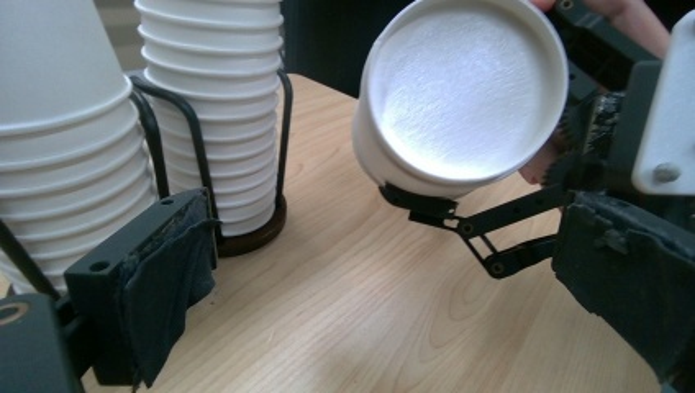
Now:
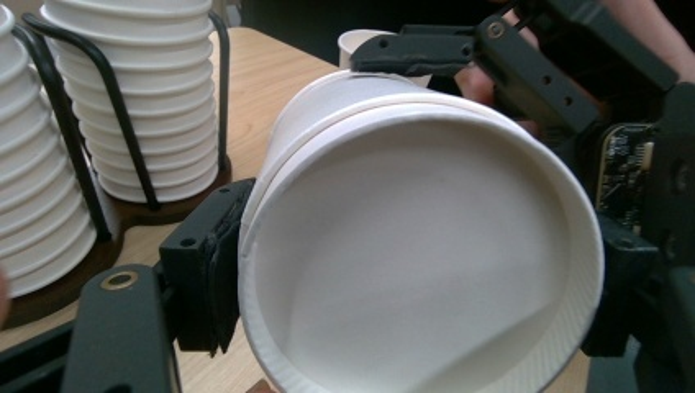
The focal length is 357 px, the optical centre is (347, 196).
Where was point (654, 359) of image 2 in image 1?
on the gripper
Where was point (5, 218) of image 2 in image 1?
hidden
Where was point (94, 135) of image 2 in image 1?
[177, 177]
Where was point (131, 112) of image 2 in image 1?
[209, 156]
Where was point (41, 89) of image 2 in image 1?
[144, 140]
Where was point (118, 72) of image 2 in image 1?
[202, 123]
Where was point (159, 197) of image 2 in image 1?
[224, 232]
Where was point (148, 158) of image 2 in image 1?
[218, 196]
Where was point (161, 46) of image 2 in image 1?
[238, 101]
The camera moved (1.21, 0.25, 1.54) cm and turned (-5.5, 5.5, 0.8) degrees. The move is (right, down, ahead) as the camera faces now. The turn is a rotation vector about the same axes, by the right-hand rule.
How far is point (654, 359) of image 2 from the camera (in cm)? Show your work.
In image 1: it moves with the camera, so can't triangulate
Depth by eye: about 6.9 cm
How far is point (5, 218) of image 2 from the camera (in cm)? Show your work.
In image 1: hidden, so can't triangulate
Depth by eye: about 16.5 cm
